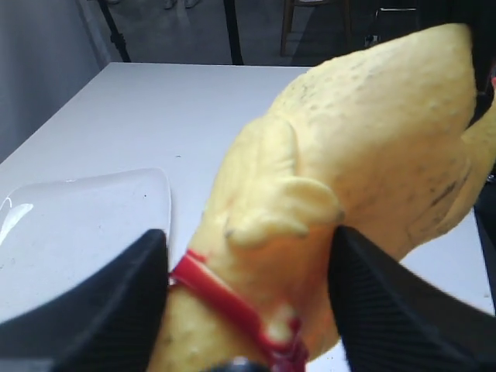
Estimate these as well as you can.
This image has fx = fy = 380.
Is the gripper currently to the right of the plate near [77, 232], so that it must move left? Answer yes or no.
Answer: yes
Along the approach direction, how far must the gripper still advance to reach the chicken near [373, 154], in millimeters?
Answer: about 11 mm
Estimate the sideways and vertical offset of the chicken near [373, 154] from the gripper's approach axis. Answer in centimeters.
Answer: 3.7 cm to the right; 3.5 cm up
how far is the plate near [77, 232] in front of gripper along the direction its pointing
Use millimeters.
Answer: about 320 mm
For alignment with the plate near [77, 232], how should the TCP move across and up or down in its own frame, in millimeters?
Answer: 212 mm to the left; 170 mm down
